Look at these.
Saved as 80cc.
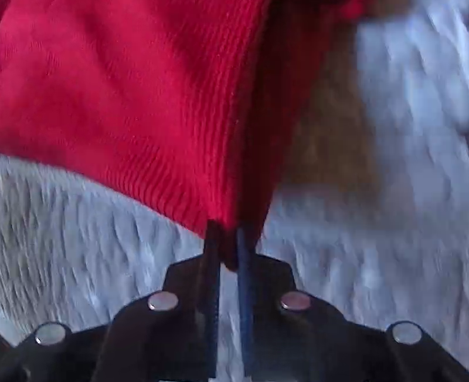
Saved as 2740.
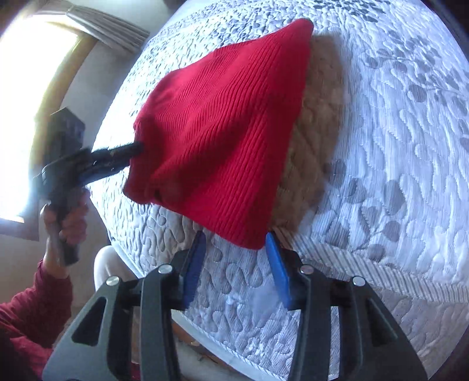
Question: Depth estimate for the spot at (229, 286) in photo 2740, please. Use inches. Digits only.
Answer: 6.7

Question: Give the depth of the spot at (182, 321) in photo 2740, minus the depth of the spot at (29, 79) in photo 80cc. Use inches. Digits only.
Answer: -1.3

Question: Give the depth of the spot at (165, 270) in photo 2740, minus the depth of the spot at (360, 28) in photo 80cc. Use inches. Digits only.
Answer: -3.5

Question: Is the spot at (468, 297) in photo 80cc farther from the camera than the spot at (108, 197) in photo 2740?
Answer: no

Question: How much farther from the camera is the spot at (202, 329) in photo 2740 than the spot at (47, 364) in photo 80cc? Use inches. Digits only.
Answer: 5.0

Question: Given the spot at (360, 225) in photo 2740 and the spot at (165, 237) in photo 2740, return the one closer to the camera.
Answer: spot at (360, 225) in photo 2740

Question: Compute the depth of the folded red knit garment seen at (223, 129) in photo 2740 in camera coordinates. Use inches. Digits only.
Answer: 5.7

